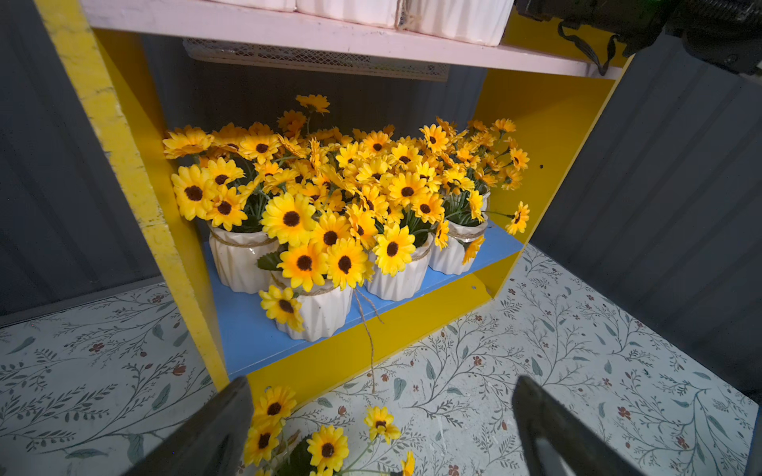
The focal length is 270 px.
Input: Which direction, left or right, aligns the end effector with the sunflower at (287, 220)?
Output: Left
Input: Looking at the image, how far left or right of the fingertips is the white ribbed pot at (445, 261)? (Unit: cm)
Output: 9.3 cm to the right
Input: For the gripper to line up with the sunflower at (287, 220), what vertical move in the end effector's frame is needed? (Unit: cm)
Output: 1.1 cm up
